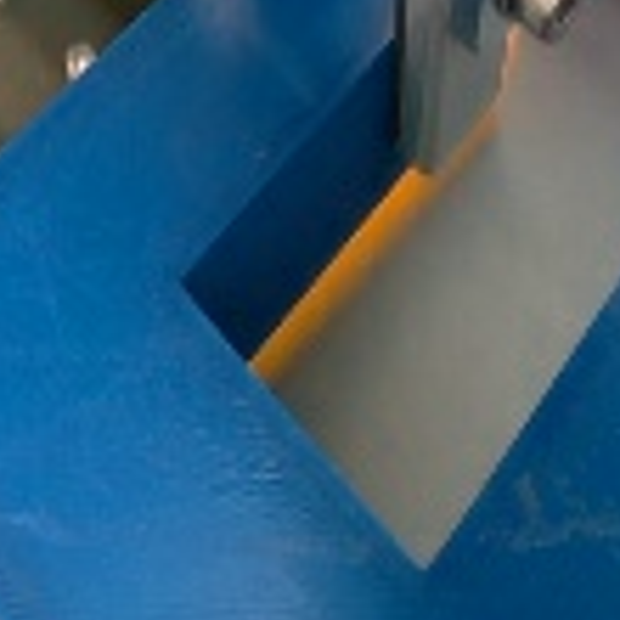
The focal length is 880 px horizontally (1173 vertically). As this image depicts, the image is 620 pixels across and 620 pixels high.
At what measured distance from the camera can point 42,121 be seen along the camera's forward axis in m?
0.13

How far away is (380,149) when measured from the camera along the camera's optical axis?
15.2 cm

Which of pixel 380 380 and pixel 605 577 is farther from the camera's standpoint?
pixel 380 380

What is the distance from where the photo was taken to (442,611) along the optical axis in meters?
0.10

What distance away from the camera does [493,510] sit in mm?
107

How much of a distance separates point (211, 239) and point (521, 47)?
0.19 meters

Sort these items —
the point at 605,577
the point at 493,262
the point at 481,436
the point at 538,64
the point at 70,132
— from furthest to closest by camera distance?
the point at 538,64 > the point at 493,262 > the point at 481,436 > the point at 70,132 > the point at 605,577

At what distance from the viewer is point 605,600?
10.2 centimetres

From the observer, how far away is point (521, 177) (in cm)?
26.4

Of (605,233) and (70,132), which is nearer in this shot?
(70,132)

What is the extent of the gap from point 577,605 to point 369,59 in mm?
68

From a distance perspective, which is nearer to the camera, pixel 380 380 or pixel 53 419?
pixel 53 419

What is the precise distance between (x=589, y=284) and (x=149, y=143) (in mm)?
158

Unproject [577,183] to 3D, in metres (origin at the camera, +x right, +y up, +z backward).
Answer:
(0.081, 0.029, -0.263)

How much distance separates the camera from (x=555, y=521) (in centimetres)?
10.6

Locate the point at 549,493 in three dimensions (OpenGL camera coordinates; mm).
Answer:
(29, -16, -107)

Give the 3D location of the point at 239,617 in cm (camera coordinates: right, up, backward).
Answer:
(-0.8, -2.6, -10.3)

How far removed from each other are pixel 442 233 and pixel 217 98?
133 mm

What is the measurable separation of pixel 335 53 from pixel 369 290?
115mm

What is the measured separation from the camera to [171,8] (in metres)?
0.14

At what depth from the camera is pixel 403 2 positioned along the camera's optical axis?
13.0 centimetres

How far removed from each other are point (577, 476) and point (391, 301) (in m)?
0.14

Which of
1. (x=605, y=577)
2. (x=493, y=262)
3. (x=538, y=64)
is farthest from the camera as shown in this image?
(x=538, y=64)
